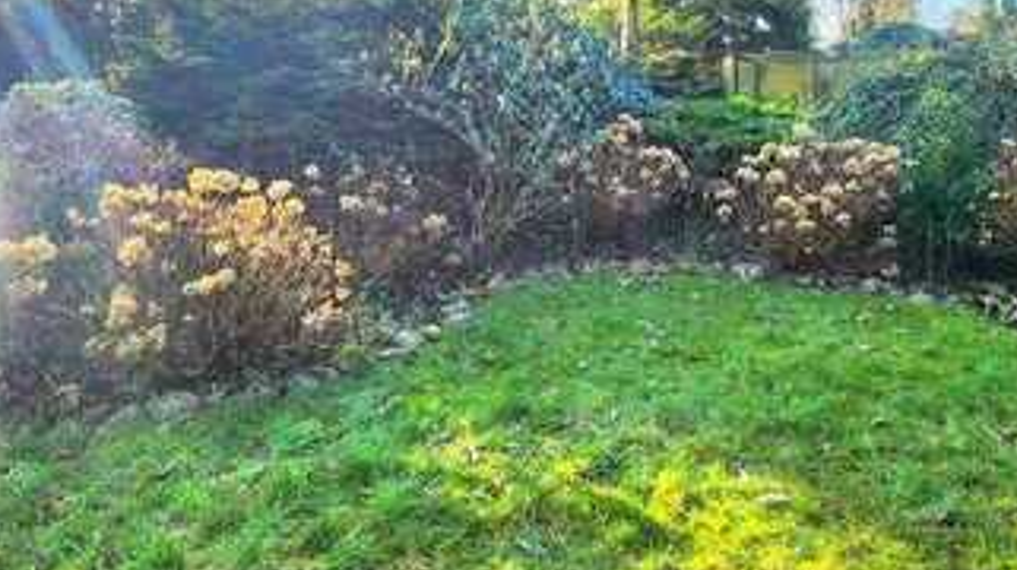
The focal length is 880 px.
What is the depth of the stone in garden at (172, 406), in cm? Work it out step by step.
Opposite edges: (146, 409), (199, 401)
Physical span ≈ 21.4 cm
Span in the image = √((199 − 146)² + (409 − 401)²) = 54 px
Depth = focal length × physical span / span in the image = 880 × 21.4 / 54 = 348.7 cm
